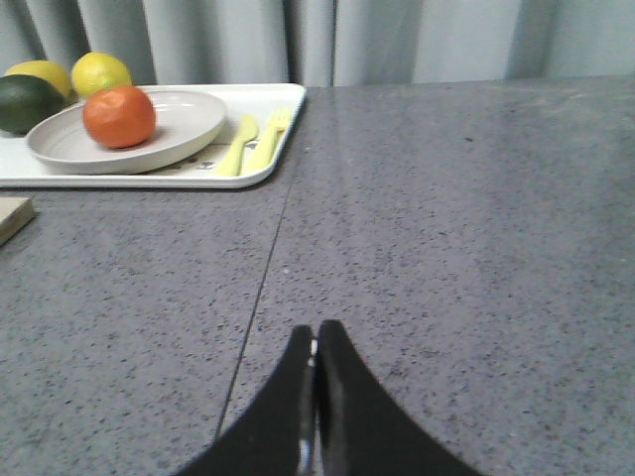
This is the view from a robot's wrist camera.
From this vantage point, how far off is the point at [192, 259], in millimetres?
353 mm
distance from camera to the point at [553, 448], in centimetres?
21.7 cm
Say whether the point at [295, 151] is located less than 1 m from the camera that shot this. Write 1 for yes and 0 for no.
1
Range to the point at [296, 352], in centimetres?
9.6 cm
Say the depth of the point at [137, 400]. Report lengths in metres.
0.252 m
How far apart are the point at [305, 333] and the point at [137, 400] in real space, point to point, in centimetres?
18.3 cm
